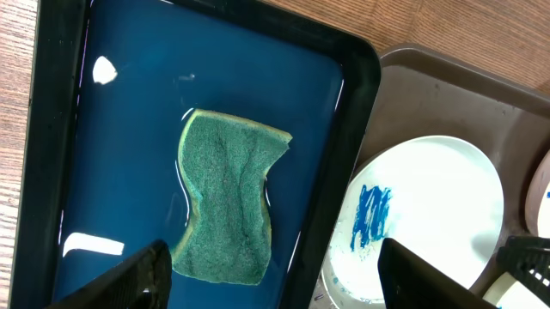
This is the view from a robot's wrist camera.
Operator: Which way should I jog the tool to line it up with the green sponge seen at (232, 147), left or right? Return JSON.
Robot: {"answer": "left"}
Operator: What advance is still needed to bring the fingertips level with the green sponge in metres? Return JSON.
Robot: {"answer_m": 0.089}
